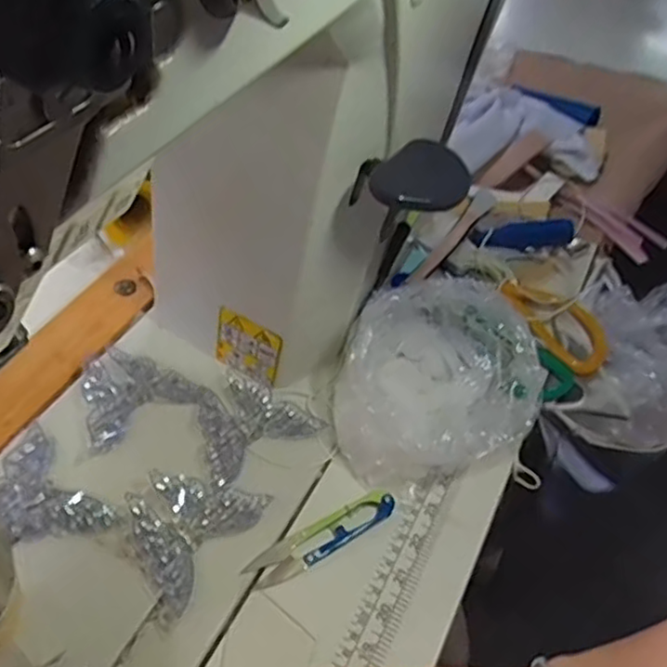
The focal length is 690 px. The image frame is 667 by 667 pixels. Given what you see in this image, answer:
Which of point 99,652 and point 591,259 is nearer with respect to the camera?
point 99,652

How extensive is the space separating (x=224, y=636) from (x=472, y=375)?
24.2 centimetres

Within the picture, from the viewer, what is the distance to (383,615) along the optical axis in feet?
1.324

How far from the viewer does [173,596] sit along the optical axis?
388mm

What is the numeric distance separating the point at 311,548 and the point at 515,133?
49.7 cm

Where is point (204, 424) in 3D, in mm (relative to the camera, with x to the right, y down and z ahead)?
(-87, 61, 466)

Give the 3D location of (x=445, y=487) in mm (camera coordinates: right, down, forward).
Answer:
(76, 104, 466)

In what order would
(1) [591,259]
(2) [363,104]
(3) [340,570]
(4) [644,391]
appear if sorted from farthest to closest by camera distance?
(1) [591,259], (4) [644,391], (3) [340,570], (2) [363,104]

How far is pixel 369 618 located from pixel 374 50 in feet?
1.006

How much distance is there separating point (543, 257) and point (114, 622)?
1.519 feet

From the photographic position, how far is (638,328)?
0.558 metres

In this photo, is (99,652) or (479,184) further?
(479,184)

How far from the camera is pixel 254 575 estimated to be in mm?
415

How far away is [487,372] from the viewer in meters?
0.497

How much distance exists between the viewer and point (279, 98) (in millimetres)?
341

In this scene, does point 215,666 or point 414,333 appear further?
point 414,333

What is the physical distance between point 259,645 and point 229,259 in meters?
0.227

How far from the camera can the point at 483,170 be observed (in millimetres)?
701

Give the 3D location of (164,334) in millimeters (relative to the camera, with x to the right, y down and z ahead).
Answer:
(-127, 1, 519)

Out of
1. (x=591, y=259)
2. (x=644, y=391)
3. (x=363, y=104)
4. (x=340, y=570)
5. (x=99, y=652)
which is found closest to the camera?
(x=363, y=104)

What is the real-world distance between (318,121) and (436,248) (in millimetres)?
290

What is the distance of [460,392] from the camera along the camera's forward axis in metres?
0.497

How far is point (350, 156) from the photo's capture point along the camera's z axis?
36.1 cm
